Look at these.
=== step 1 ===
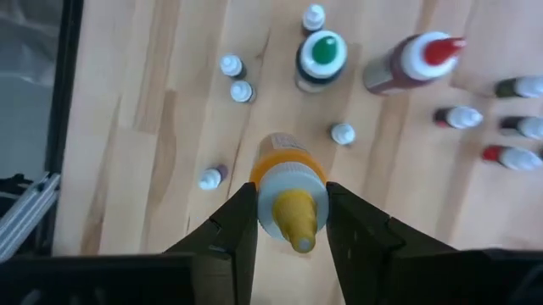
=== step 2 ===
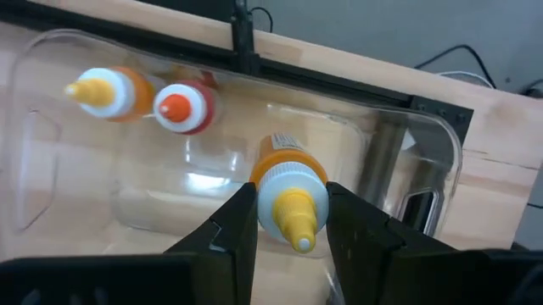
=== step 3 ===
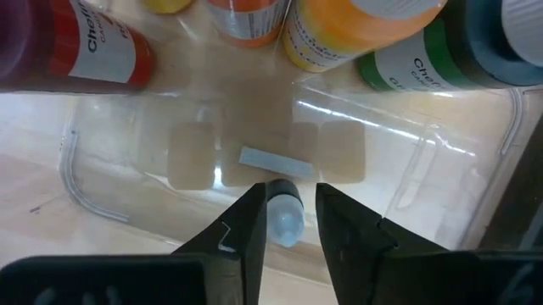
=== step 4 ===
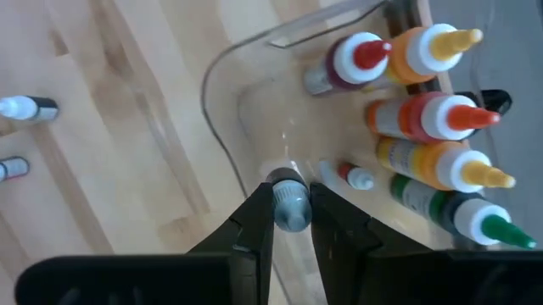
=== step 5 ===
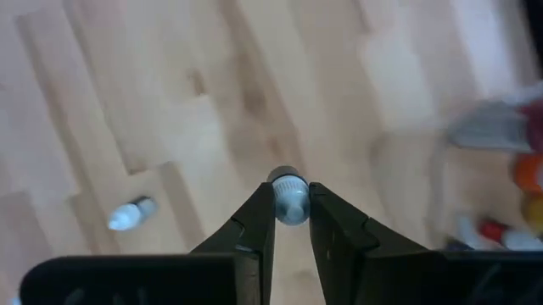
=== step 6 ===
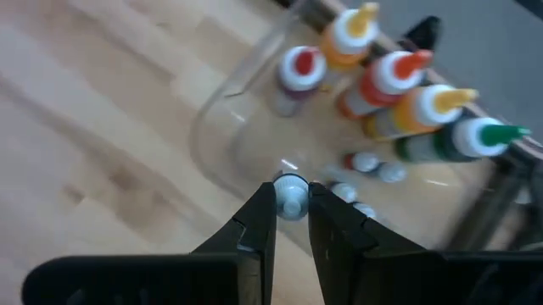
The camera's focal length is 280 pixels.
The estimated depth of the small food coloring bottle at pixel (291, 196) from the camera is 0.100 meters.
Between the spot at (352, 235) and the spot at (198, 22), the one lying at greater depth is the spot at (198, 22).
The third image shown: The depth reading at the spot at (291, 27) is 0.101 meters.
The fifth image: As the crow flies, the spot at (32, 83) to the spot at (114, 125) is 0.077 meters.
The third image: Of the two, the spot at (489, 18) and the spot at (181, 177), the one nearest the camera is the spot at (489, 18).
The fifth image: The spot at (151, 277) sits 0.035 meters from the camera.
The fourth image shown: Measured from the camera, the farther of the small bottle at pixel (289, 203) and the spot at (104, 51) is the spot at (104, 51).
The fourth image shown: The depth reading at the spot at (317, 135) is 0.260 meters.
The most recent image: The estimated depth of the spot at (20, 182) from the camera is 0.266 meters.
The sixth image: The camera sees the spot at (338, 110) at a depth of 0.284 meters.
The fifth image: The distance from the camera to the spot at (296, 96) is 0.233 meters.
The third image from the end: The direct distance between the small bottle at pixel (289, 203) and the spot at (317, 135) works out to 0.171 meters.
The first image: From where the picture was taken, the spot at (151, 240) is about 0.285 meters away.
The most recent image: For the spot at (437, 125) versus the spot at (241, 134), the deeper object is the spot at (241, 134).
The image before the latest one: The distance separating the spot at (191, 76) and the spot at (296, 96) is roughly 0.090 meters.
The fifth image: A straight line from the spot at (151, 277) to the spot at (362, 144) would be 0.223 meters long.
